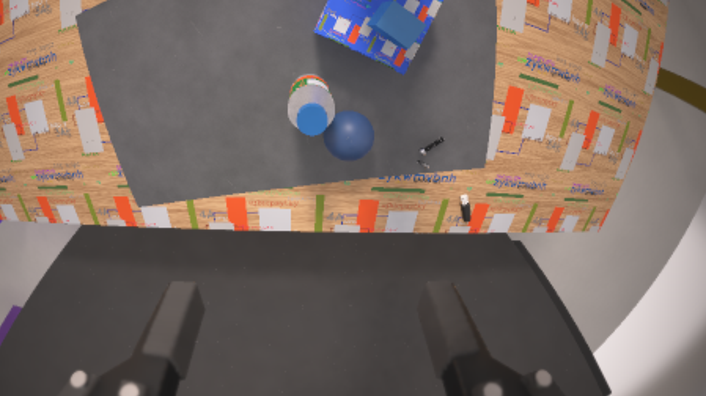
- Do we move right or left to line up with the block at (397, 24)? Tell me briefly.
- My answer: right.
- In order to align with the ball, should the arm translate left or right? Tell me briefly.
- Right for the ball.
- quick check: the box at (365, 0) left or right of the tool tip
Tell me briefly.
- Right for the box at (365, 0).
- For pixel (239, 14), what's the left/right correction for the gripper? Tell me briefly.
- Estimate: 8.9 cm left.
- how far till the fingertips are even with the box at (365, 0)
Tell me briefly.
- Estimated 30.4 cm.
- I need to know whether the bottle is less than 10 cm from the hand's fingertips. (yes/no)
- no
